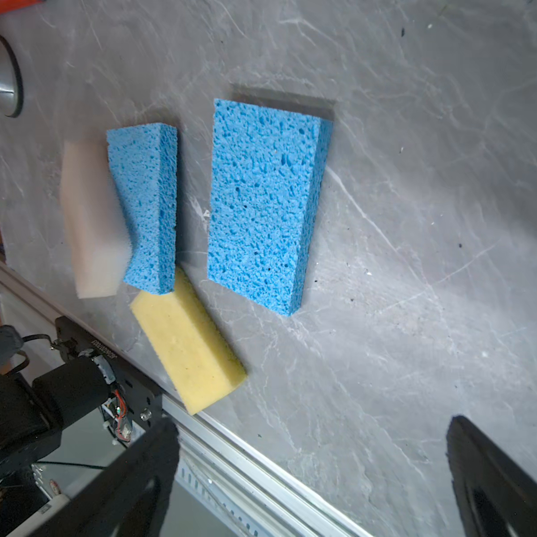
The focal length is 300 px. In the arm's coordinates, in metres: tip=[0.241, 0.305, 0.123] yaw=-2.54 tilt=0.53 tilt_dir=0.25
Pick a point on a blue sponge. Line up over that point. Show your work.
Blue sponge: at (269, 155)
Going straight down, the gripper lands at: (394, 300)
Offset right in the image ≈ -0.077 m
Offset up in the image ≈ 0.080 m
Image right, in the arm's axes = (cos(yaw), sin(yaw)) = (cos(-2.54), sin(-2.54)) = (-0.824, -0.566)
Image up, in the arm's axes = (-sin(yaw), cos(yaw)) = (0.566, -0.824)
Move = offset right × image right + offset up × image up = -0.077 × (-0.824, -0.566) + 0.080 × (0.566, -0.824) = (0.109, -0.022) m
Goal = tip + move = (0.241, 0.305) + (0.109, -0.022) = (0.350, 0.283) m
Length of the move = √(0.109² + (-0.022)²) = 0.111 m
Lined up already (within 0.02 m)? 0.111 ≥ 0.02, so no
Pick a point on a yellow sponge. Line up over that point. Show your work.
Yellow sponge: at (203, 368)
Going straight down, the gripper lands at: (394, 300)
Offset right in the image ≈ -0.149 m
Offset up in the image ≈ -0.081 m
Image right, in the arm's axes = (cos(yaw), sin(yaw)) = (cos(-2.54), sin(-2.54)) = (-0.824, -0.566)
Image up, in the arm's axes = (-sin(yaw), cos(yaw)) = (0.566, -0.824)
Move = offset right × image right + offset up × image up = -0.149 × (-0.824, -0.566) + (-0.081) × (0.566, -0.824) = (0.077, 0.151) m
Goal = tip + move = (0.241, 0.305) + (0.077, 0.151) = (0.318, 0.456) m
Length of the move = √(0.077² + 0.151²) = 0.169 m
Lined up already (within 0.02 m)? 0.169 ≥ 0.02, so no
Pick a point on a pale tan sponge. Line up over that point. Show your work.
Pale tan sponge: at (96, 230)
Going straight down, the gripper lands at: (394, 300)
Offset right in the image ≈ -0.209 m
Offset up in the image ≈ 0.031 m
Image right, in the arm's axes = (cos(yaw), sin(yaw)) = (cos(-2.54), sin(-2.54)) = (-0.824, -0.566)
Image up, in the arm's axes = (-sin(yaw), cos(yaw)) = (0.566, -0.824)
Move = offset right × image right + offset up × image up = -0.209 × (-0.824, -0.566) + 0.031 × (0.566, -0.824) = (0.190, 0.093) m
Goal = tip + move = (0.241, 0.305) + (0.190, 0.093) = (0.431, 0.398) m
Length of the move = √(0.190² + 0.093²) = 0.212 m
Lined up already (within 0.02 m)? 0.212 ≥ 0.02, so no
